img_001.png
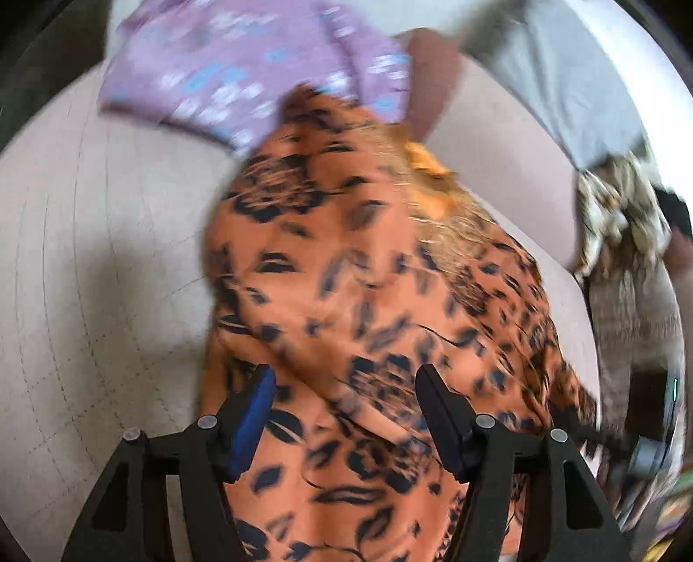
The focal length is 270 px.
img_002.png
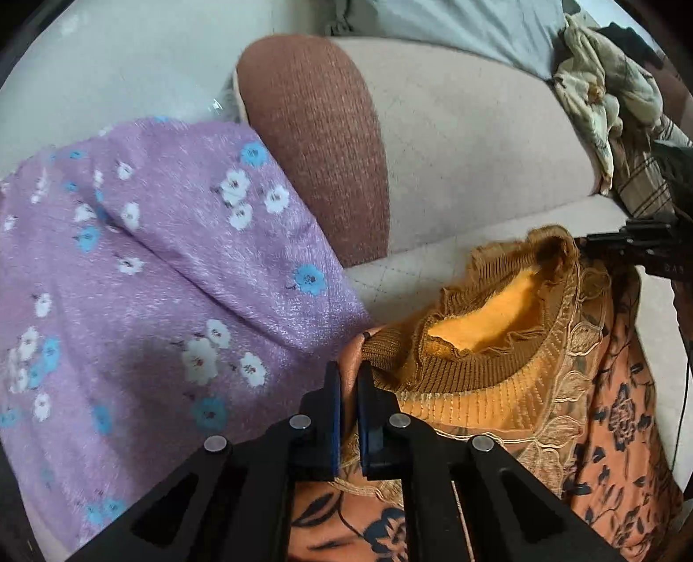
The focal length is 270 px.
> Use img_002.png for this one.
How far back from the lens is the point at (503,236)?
~27.1 cm
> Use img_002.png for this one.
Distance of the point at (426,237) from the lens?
~25.9 cm
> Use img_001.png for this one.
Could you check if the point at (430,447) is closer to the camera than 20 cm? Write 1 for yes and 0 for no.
1
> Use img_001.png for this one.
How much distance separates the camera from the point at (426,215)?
~27.8 cm
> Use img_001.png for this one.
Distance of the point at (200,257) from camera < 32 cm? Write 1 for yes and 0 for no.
1
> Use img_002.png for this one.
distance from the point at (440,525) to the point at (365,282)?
~19.7 cm
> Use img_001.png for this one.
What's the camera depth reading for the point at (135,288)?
~12.5 cm
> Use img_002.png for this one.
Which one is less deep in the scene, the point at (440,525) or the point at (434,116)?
the point at (440,525)
